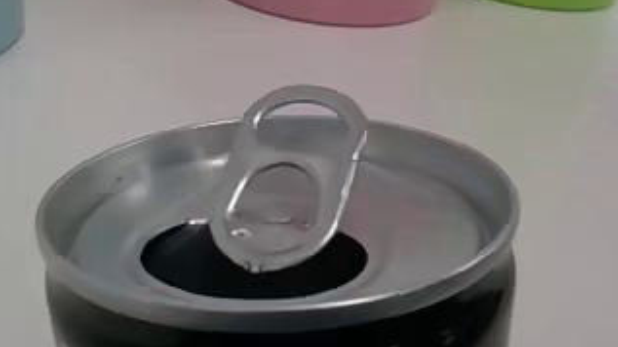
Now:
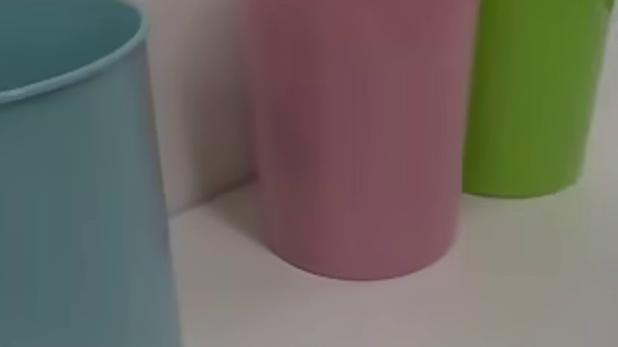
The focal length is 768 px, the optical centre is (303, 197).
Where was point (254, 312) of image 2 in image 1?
[140, 16]
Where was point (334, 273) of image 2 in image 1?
[258, 6]
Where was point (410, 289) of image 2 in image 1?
[346, 42]
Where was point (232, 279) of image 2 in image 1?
out of view
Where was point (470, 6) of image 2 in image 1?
out of view
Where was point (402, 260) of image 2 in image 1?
[346, 5]
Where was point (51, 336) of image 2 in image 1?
out of view
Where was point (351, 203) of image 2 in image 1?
out of view
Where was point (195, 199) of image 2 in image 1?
out of view
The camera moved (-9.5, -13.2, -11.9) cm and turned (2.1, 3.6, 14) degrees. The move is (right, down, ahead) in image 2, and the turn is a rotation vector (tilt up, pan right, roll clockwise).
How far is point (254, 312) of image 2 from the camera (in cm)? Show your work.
In image 1: (140, 16)
Lens distortion: small
Without the rotation = (140, 16) rotated by (-2.1, -3.6, -14) degrees = (54, 93)
Shift in y = 93 - 312 = -219 px
Pixels from centre = 93 - 197 = -104 px
Depth = (focal length * move down - pixels from centre * move ahead) / shift = (768 * (-13.2) - (-104) * (-11.9)) / (-219) = (-10137.6 - 1237.6) / (-219) = -11375.2 / (-219) = 51.9 cm
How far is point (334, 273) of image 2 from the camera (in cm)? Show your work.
In image 1: (258, 6)
Lens distortion: small
Without the rotation = (258, 6) rotated by (-2.1, -3.6, -14) degrees = (169, 56)
Shift in y = 56 - 273 = -217 px
Pixels from centre = 56 - 197 = -141 px
Depth = (focal length * move down - pixels from centre * move ahead) / shift = (768 * (-13.2) - (-141) * (-11.9)) / (-217) = (-10137.6 - 1677.9) / (-217) = -11815.5 / (-217) = 54.4 cm
